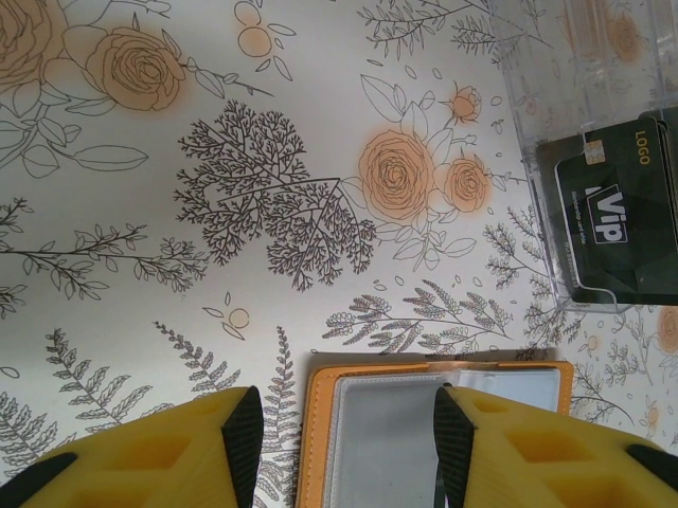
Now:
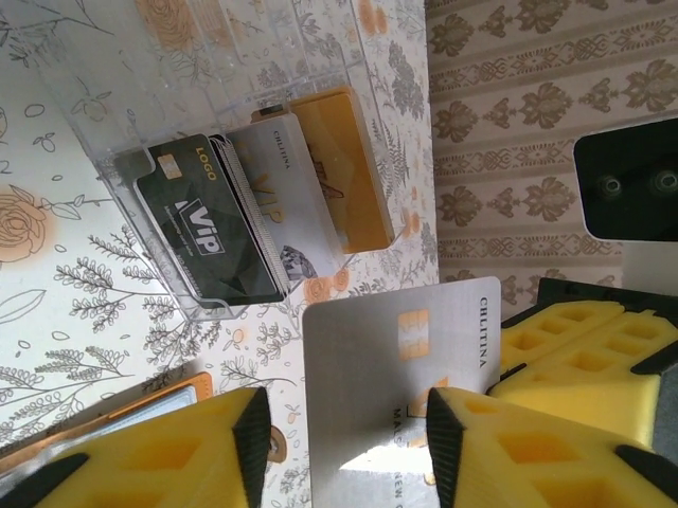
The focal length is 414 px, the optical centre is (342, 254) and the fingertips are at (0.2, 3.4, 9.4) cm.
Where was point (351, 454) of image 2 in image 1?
out of view
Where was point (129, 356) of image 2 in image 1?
[513, 321]
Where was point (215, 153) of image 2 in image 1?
[659, 137]
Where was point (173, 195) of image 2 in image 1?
[586, 181]
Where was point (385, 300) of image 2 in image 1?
out of view
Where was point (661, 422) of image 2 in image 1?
out of view
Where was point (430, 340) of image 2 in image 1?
out of view
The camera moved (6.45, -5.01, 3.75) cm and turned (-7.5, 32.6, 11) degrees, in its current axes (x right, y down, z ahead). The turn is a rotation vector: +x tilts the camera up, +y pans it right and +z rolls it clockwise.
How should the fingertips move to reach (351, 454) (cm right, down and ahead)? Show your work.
In image 1: out of view, so can't triangulate
Depth by eye ≈ 8.9 cm
Right of the camera = (x − centre x) × depth ÷ focal length = (351 − 342) × 8.9 ÷ 414 = 0.2 cm
Down from the camera = (y − centre y) × depth ÷ focal length = (454 − 254) × 8.9 ÷ 414 = 4.3 cm
From the fingertips = (right, down, depth) − fingertips = (0.2, 4.3, 8.9) − (0.2, 3.4, 9.4) = (0.0, 0.9, -0.5) cm
Between the fingers? yes
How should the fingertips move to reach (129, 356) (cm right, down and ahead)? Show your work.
In image 1: (513, 321)
Lens distortion: small
Corrected for the turn = (513, 321) rotated by (7.5, -32.6, -11) degrees = (272, 253)
Shift in x = 272 − 129 = 143 px
Pixels from centre = 272 − 342 = -70 px
Depth = (focal length × move right − pixels from centre × move ahead) ÷ shift = (414 × 6.45 − (-70) × 3.75) ÷ 143 = (2670.3 − (-262.5)) ÷ 143 = 2932.8 ÷ 143 = 20.5 cm
Right of the camera ≈ -10.7 cm
Down from the camera ≈ 5.1 cm
From the fingertips = (right, down, depth) − fingertips = (-10.7, 5.1, 20.5) − (0.2, 3.4, 9.4) = (-10.9, 1.7, 11.1) cm
Between the fingers? no
